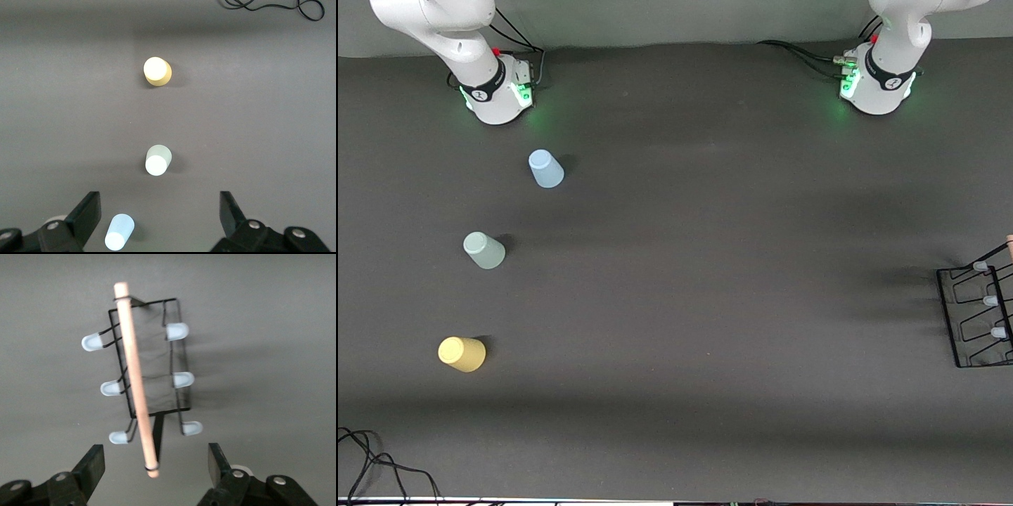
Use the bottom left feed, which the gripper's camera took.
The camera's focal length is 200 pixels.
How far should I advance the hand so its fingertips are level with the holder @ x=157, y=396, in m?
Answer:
0.277 metres.
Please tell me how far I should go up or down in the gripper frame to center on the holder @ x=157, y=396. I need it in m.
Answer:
Up by 0.007 metres.
